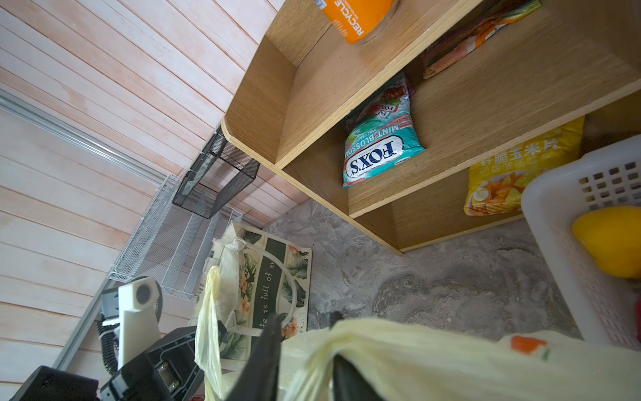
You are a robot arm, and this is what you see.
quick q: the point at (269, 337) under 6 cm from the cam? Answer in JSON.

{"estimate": false}

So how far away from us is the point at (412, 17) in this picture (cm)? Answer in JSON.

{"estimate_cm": 18.7}

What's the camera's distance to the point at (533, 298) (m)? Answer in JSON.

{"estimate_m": 0.289}

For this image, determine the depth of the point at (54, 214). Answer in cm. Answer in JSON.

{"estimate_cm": 66.2}

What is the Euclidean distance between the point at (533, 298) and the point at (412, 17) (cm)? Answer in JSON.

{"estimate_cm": 34.9}

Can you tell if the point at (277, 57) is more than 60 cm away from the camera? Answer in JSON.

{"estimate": false}

